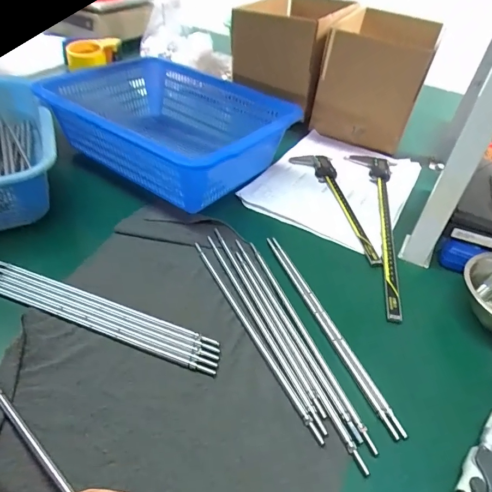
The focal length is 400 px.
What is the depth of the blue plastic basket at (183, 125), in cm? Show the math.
Opposite edges: (34, 83), (267, 168)
Real size ≈ 38.4 cm
Apparent size = √((267 − 34)² + (168 − 83)²) = 248 px
Depth = focal length × real size / apparent size = 400 × 38.4 / 248 = 61.9 cm
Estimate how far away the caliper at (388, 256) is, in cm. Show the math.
Opposite edges: (359, 155), (402, 321)
Real size ≈ 25.7 cm
Apparent size = √((402 − 359)² + (321 − 155)²) = 171 px
Depth = focal length × real size / apparent size = 400 × 25.7 / 171 = 60.1 cm
